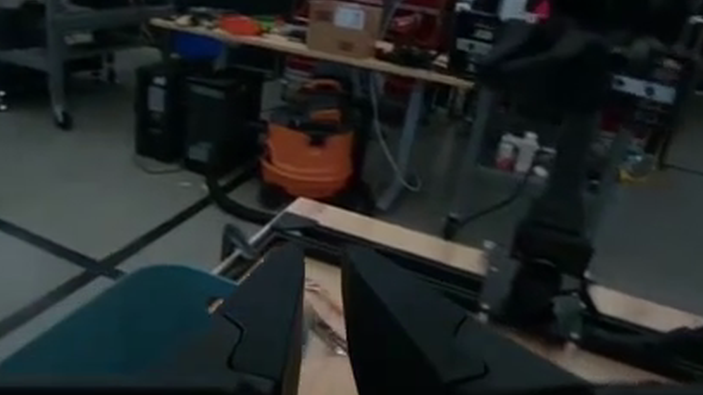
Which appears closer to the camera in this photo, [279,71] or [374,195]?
[374,195]

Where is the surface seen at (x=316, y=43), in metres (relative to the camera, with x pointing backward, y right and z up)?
(-2.910, -0.192, 0.807)

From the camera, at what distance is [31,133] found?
3290 millimetres

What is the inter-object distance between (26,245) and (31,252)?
7.2 cm

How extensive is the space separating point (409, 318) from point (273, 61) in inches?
152.76

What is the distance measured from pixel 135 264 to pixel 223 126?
106.3 cm

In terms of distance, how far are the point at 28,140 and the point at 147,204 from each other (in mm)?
1146

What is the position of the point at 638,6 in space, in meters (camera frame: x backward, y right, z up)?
(-0.424, 0.205, 0.139)

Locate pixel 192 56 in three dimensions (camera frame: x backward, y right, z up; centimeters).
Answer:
(-362.2, -107.5, 95.1)

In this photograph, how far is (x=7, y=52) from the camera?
355.6 cm

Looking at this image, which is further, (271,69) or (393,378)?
(271,69)

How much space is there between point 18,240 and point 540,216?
7.312 ft

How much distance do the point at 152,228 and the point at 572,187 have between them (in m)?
2.16

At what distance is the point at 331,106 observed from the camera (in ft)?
9.49

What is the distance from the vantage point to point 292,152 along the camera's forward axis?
284.9cm

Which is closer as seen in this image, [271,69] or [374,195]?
[374,195]

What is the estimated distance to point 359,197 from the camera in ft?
9.78

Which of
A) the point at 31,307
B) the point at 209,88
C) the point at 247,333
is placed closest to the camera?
the point at 247,333

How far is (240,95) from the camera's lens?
3.10 metres

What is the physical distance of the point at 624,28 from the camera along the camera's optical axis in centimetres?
42.8

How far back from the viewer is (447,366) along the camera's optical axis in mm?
64

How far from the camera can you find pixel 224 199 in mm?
2811

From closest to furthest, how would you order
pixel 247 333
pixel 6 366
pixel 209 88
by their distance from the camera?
pixel 247 333, pixel 6 366, pixel 209 88
